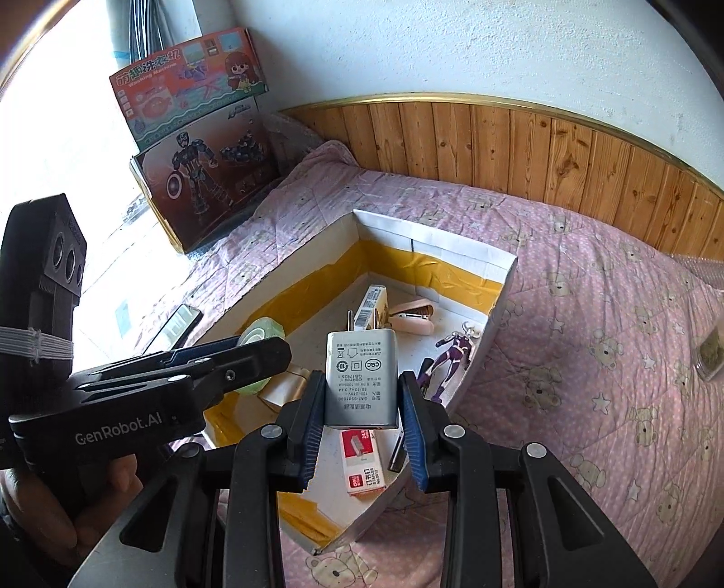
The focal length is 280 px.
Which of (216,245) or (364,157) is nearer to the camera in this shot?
(216,245)

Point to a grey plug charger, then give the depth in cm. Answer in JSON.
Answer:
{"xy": [362, 380], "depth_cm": 11.0}

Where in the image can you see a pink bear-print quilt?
(610,316)

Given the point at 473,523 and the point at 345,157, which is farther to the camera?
the point at 345,157

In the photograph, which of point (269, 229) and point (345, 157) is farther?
point (345, 157)

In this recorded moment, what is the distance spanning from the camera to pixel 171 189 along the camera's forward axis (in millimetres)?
560

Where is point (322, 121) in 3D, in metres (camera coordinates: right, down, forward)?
(-0.117, -0.556, 0.700)

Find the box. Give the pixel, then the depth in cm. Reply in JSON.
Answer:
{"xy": [434, 246], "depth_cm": 30.9}

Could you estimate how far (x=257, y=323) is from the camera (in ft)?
0.53

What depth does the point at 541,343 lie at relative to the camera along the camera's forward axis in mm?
299

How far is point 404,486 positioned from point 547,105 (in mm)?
668

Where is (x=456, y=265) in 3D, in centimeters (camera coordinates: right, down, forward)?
(10.8, -4.7, 30.5)

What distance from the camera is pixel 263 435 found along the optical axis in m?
0.07

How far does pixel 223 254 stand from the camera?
22.93 inches

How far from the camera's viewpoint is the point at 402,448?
249 mm

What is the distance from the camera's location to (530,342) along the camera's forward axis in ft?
1.00

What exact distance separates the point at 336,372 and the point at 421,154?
667mm

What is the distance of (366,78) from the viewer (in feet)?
1.73

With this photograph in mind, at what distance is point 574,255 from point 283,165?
0.88 meters

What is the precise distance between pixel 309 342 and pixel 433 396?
182 millimetres
